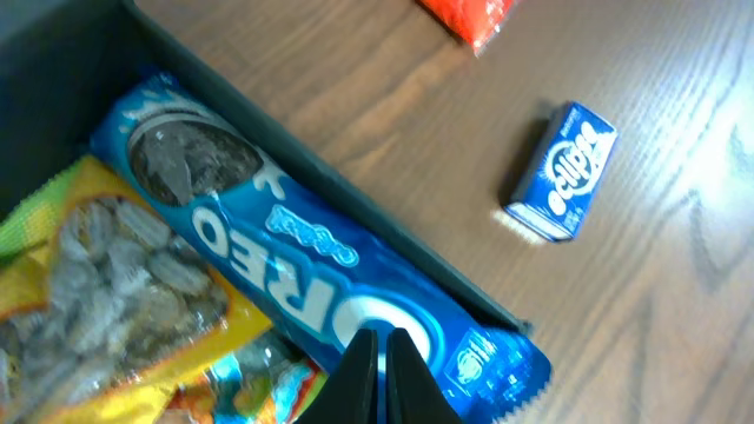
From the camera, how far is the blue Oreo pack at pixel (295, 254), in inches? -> Close to 4.8 in.
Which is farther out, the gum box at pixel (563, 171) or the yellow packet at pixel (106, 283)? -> The more distant is the gum box.
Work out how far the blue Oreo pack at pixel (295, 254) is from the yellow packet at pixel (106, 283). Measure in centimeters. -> 7.6 cm or so.
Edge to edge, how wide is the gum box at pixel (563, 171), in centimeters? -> Roughly 4.1 cm.
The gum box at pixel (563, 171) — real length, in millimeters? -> Approximately 82 mm.
